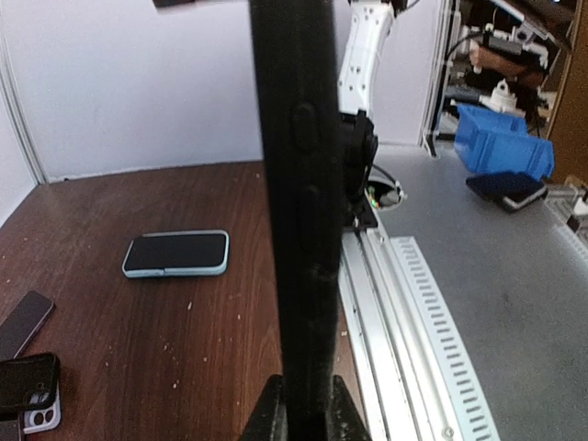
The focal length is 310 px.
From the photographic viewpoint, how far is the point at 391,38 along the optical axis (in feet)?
1.771

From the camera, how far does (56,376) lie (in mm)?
237

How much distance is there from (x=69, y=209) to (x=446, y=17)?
866 mm

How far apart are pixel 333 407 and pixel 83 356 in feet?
1.155

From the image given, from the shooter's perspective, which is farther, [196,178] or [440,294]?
[196,178]

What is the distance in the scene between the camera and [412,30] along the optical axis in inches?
20.81

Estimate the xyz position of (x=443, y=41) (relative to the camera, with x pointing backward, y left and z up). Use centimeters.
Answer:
(-52.3, -29.9, 39.7)

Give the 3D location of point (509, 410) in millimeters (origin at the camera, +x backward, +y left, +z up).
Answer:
(-235, -217, -189)

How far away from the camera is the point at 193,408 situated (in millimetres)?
253

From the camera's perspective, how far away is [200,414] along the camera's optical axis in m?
0.249

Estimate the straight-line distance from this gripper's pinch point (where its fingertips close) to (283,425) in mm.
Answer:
30

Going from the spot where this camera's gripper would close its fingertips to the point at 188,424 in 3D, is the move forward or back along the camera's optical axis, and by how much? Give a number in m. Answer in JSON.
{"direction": "forward", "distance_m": 0.147}

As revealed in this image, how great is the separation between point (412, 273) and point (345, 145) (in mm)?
196

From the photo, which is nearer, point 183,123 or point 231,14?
point 231,14

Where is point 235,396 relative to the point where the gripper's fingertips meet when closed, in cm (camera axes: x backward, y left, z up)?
(-17.3, 6.5, -10.9)

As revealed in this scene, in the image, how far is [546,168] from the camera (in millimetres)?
559

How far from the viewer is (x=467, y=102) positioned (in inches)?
41.88

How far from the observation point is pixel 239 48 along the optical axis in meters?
0.532

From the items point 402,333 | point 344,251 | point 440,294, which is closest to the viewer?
point 402,333

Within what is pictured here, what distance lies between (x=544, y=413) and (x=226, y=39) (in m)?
0.766

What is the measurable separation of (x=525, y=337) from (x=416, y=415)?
181 mm

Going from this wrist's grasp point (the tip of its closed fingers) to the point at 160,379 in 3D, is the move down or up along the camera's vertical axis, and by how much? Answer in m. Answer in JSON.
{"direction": "down", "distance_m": 0.103}

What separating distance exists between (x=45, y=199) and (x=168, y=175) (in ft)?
1.048

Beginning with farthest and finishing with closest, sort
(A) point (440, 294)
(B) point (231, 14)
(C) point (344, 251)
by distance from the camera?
1. (B) point (231, 14)
2. (C) point (344, 251)
3. (A) point (440, 294)

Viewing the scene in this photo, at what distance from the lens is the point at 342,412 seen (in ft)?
0.226

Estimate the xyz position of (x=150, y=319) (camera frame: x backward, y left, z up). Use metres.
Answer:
(-0.330, 0.182, -0.107)
